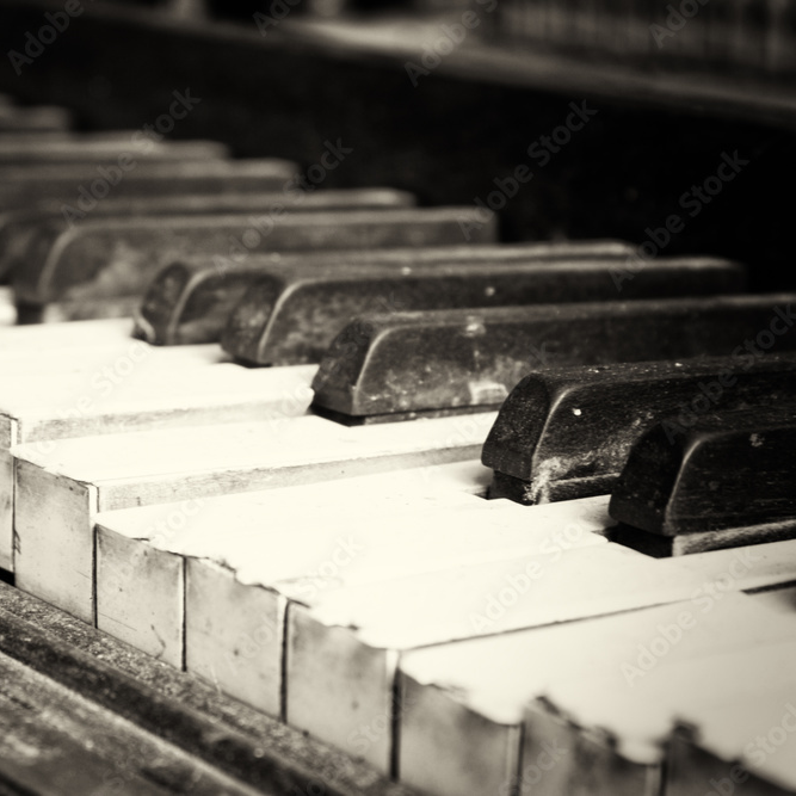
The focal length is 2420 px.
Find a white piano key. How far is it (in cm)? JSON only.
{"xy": [192, 474], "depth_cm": 30.2}
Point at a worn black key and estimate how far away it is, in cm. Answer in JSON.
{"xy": [364, 290], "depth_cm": 37.1}
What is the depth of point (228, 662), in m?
0.275
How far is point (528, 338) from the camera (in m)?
0.349
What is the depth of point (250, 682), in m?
0.272
